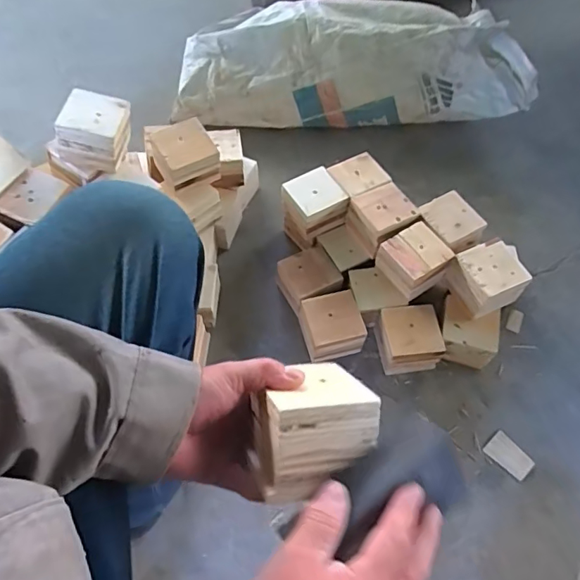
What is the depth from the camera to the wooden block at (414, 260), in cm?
87.0
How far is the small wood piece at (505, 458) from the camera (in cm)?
80.8
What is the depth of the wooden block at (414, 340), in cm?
87.6
